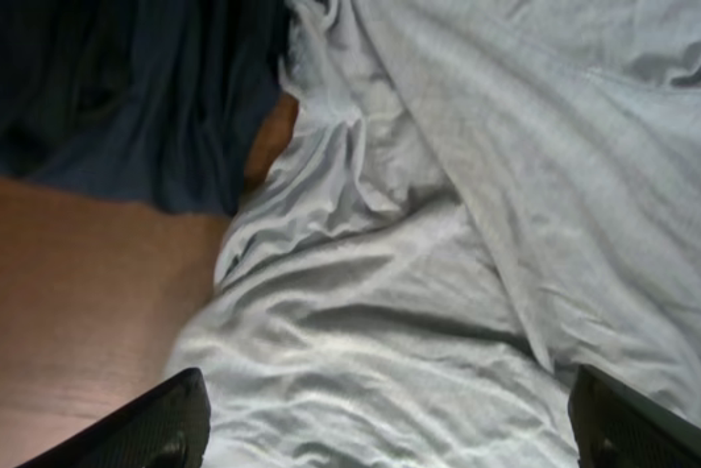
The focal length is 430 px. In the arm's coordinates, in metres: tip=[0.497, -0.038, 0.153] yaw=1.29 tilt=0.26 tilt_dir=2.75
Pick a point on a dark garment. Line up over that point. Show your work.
Dark garment: pixel (125, 91)
Going straight down, the gripper lands at: (383, 244)
Error right in the picture ≈ -0.115 m
Error up in the picture ≈ 0.077 m
Picture right, in the arm's axes = (cos(yaw), sin(yaw)) = (cos(1.29), sin(1.29)) = (0.277, 0.961)
Picture up, in the arm's axes = (-sin(yaw), cos(yaw)) = (-0.961, 0.277)
Move = error right × picture right + error up × picture up = -0.115 × (0.277, 0.961) + 0.077 × (-0.961, 0.277) = (-0.106, -0.089) m
New position = tip + move = (0.497, -0.038) + (-0.106, -0.089) = (0.391, -0.127) m
Distance to move = √((-0.106)² + (-0.089)²) = 0.138 m
Lined up to begin with (within 0.02 m)? 0.138 ≥ 0.02, so no
